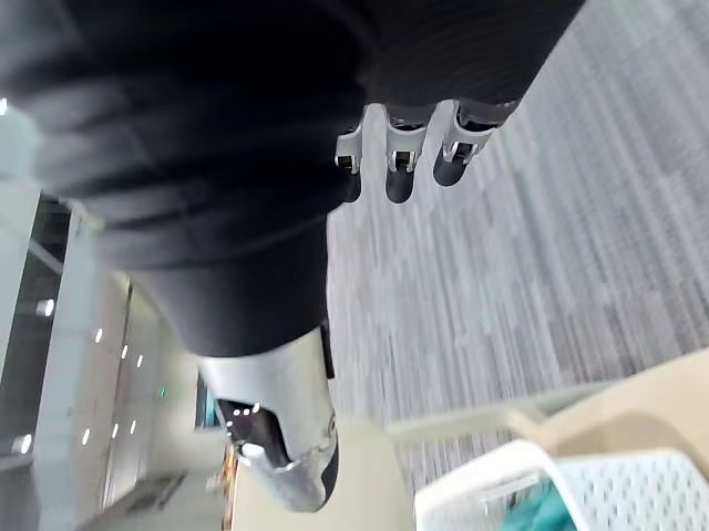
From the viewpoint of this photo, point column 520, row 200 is 927 mm away.
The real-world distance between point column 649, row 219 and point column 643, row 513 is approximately 654 mm.
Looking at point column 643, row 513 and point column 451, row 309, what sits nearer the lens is point column 643, row 513.
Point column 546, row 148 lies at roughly 851 mm from the camera.
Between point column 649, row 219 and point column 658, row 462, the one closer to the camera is point column 658, row 462.
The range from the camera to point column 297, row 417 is 65 mm.
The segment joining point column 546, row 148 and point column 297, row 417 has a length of 1010 mm.
